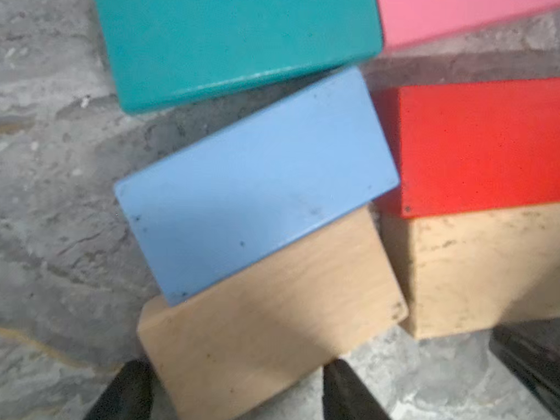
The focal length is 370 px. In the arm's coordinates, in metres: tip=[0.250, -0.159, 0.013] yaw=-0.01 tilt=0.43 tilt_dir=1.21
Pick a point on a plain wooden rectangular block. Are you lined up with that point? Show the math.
Plain wooden rectangular block: pixel (270, 324)
Where the gripper would land: (238, 381)
Offset right in the picture ≈ 0.007 m
Offset up in the picture ≈ 0.018 m
Picture right, in the arm's axes = (cos(yaw), sin(yaw)) = (cos(-0.01), sin(-0.01)) = (1.000, -0.010)
Picture up, in the arm's axes = (-sin(yaw), cos(yaw)) = (0.010, 1.000)
Move = offset right * picture right + offset up * picture up = 0.007 * (1.000, -0.010) + 0.018 * (0.010, 1.000) = (0.007, 0.018) m
New position = tip + move = (0.250, -0.159) + (0.007, 0.018) = (0.257, -0.141) m
Distance to move = sqrt(0.007^2 + 0.018^2) = 0.019 m
Lined up (within 0.02 m)? 0.019 < 0.02, so yes
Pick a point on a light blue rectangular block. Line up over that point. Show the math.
Light blue rectangular block: pixel (257, 187)
Where the gripper would land: (238, 381)
Offset right in the picture ≈ 0.004 m
Offset up in the picture ≈ 0.049 m
Picture right, in the arm's axes = (cos(yaw), sin(yaw)) = (cos(-0.01), sin(-0.01)) = (1.000, -0.010)
Picture up, in the arm's axes = (-sin(yaw), cos(yaw)) = (0.010, 1.000)
Move = offset right * picture right + offset up * picture up = 0.004 * (1.000, -0.010) + 0.049 * (0.010, 1.000) = (0.004, 0.049) m
New position = tip + move = (0.250, -0.159) + (0.004, 0.049) = (0.254, -0.110) m
Distance to move = sqrt(0.004^2 + 0.049^2) = 0.049 m
Already lined up (within 0.02 m)? 0.049 >= 0.02, so no
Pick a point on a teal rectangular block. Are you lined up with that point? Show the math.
Teal rectangular block: pixel (234, 11)
Where the gripper would land: (238, 381)
Offset right in the picture ≈ -0.002 m
Offset up in the picture ≈ 0.084 m
Picture right, in the arm's axes = (cos(yaw), sin(yaw)) = (cos(-0.01), sin(-0.01)) = (1.000, -0.010)
Picture up, in the arm's axes = (-sin(yaw), cos(yaw)) = (0.010, 1.000)
Move = offset right * picture right + offset up * picture up = -0.002 * (1.000, -0.010) + 0.084 * (0.010, 1.000) = (-0.001, 0.084) m
New position = tip + move = (0.250, -0.159) + (-0.001, 0.084) = (0.249, -0.075) m
Distance to move = sqrt((-0.001)^2 + 0.084^2) = 0.084 m
Lined up (within 0.02 m)? 0.084 >= 0.02, so no
